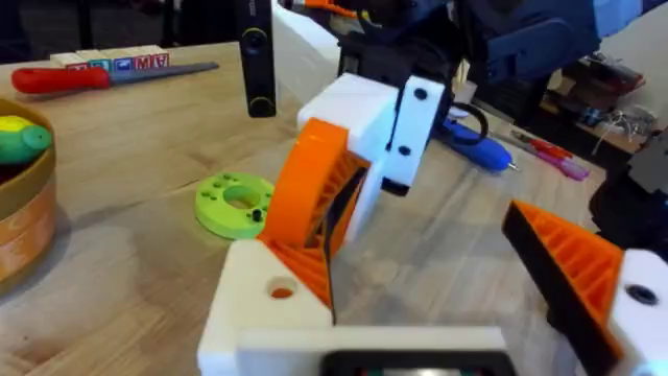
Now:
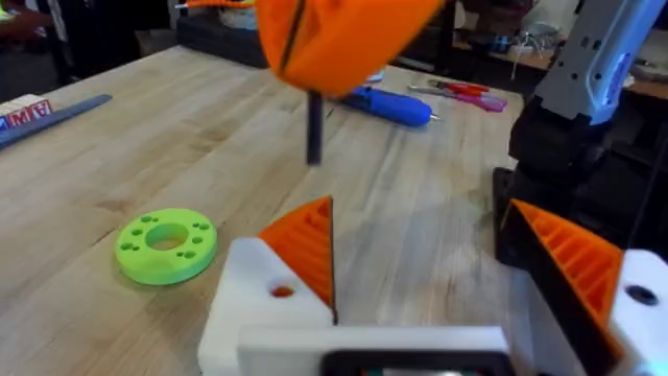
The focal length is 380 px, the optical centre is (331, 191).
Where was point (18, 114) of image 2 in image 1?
[142, 59]
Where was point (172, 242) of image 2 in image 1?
[244, 205]
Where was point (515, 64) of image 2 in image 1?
[600, 140]
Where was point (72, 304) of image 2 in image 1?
[152, 232]
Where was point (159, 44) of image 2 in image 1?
hidden
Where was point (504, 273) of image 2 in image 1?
[553, 338]
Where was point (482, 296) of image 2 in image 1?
[526, 350]
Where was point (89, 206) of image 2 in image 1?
[182, 153]
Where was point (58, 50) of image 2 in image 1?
[170, 17]
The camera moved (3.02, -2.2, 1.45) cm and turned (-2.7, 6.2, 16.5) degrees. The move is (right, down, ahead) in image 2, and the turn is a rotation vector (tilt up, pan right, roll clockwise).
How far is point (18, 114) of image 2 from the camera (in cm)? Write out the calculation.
Same point in image 1: (142, 59)
Lens distortion: small
Without the rotation = (142, 59) rotated by (2.7, -6.2, -16.5) degrees = (49, 100)
Disparity in x = 49 - 18 = 31 px
Pixels from centre = 49 - 331 = -282 px
Depth = (focal length * move right - pixels from centre * move ahead) / disparity = (380 * 3.02 - (-282) * 1.45) / 31 = (1147.6 - (-408.9)) / 31 = 1556.5 / 31 = 50.2 cm
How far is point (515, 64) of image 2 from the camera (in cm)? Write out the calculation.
Same point in image 1: (600, 140)
Lens distortion: small
Without the rotation = (600, 140) rotated by (2.7, -6.2, -16.5) degrees = (520, 61)
Disparity in x = 520 - 515 = 5 px, too small to triangulate
Depth by eye: about 190.2 cm
